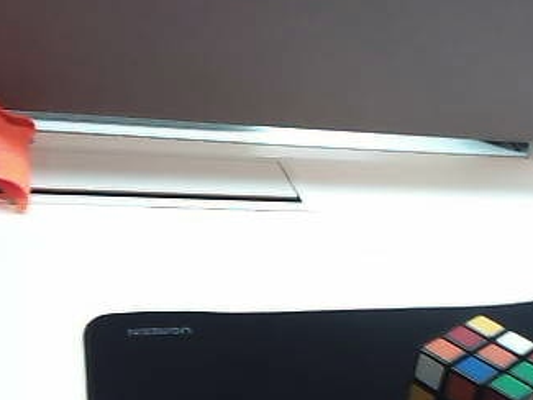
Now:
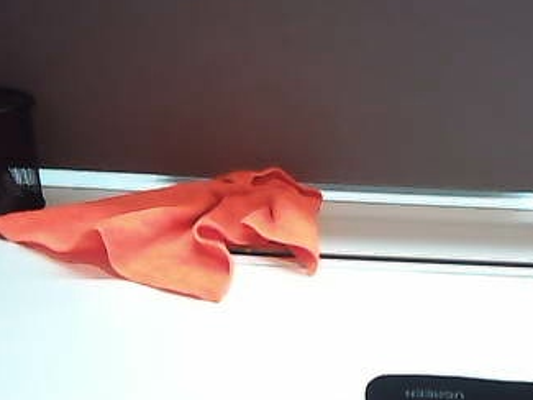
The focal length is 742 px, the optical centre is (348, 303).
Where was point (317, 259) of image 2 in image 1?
[28, 195]
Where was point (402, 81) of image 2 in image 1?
[118, 0]
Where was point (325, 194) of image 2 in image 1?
[39, 123]
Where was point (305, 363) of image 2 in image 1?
[13, 307]
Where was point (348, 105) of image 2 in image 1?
[58, 24]
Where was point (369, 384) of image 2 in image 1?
[89, 325]
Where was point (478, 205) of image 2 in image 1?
[211, 139]
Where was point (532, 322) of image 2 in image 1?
[262, 254]
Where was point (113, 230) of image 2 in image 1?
out of view
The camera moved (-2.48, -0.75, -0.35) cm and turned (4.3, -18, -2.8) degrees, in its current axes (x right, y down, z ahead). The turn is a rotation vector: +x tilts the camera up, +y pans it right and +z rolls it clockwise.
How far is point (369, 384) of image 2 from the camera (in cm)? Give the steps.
Same point in image 1: (89, 325)
Lens distortion: small
With the camera's turn undone = (89, 325) rotated by (-4.3, 18, 2.8) degrees = (329, 372)
Parallax in x = 329 - 369 = -40 px
Pixels from centre = 329 - 348 = -19 px
Depth = (focal length * move right - pixels from centre * move ahead) / parallax = (742 * (-2.48) - (-19) * (-0.35)) / (-40) = (-1840.16 - 6.65) / (-40) = -1846.81 / (-40) = 46.2 cm
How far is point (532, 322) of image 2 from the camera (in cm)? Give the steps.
Same point in image 1: (262, 254)
Lens distortion: small
With the camera's turn undone = (262, 254) rotated by (-4.3, 18, 2.8) degrees = (499, 312)
Parallax in x = 499 - 532 = -33 px
Pixels from centre = 499 - 348 = 151 px
Depth = (focal length * move right - pixels from centre * move ahead) / parallax = (742 * (-2.48) - 151 * (-0.35)) / (-33) = (-1840.16 - (-52.85)) / (-33) = -1787.31 / (-33) = 54.2 cm
